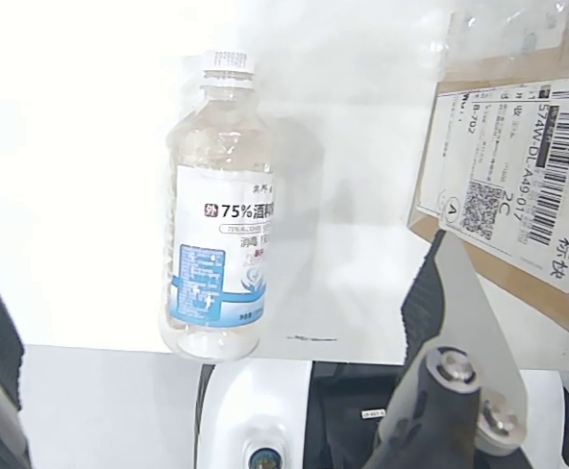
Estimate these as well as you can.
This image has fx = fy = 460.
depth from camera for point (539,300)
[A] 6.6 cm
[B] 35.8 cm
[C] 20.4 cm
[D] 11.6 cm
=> C
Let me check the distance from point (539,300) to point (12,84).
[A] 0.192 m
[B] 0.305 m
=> B
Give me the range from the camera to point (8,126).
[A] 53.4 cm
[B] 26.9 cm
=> B
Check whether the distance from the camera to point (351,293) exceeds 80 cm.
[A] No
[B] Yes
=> A
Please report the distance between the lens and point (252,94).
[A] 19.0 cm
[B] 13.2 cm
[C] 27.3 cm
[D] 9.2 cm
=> C
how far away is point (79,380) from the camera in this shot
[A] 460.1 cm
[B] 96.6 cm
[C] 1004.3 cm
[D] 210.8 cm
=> B
